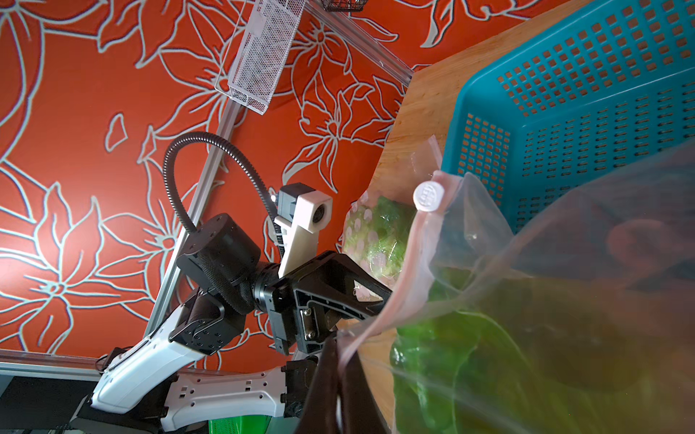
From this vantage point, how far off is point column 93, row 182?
55.2 cm

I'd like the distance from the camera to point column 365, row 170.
80.3 cm

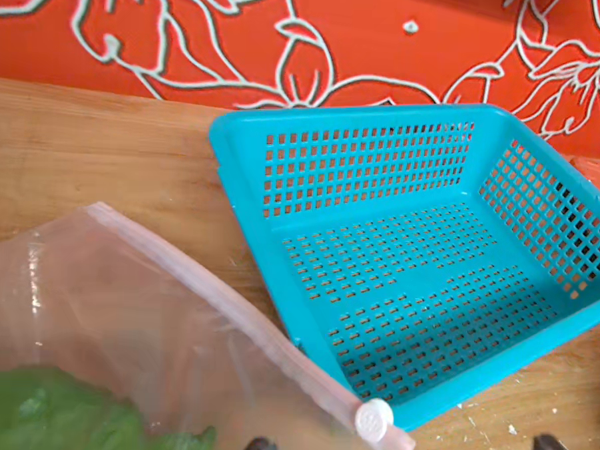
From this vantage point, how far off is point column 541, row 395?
35.6 cm

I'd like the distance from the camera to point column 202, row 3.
50.2 cm

